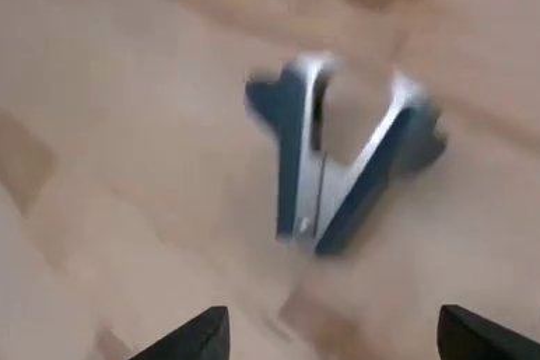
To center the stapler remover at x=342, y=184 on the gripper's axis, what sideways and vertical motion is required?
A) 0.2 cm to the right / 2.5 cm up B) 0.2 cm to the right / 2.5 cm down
A
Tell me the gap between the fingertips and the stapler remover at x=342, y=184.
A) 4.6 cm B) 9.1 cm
A
